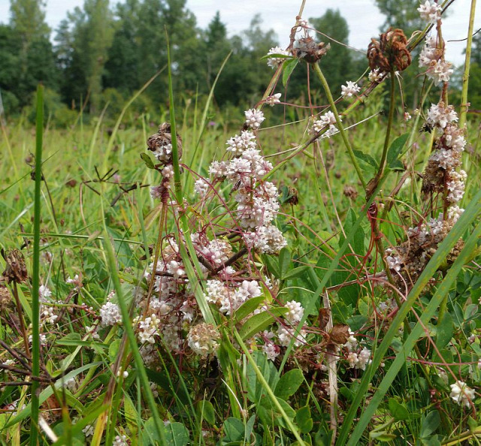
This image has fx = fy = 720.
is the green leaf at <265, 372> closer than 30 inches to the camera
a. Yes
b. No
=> a.
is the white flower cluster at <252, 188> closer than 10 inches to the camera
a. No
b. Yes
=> a.
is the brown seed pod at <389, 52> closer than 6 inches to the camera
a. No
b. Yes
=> a.
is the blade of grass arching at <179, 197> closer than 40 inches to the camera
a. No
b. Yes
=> b.
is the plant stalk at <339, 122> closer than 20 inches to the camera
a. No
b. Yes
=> b.
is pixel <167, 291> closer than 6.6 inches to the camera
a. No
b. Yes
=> a.
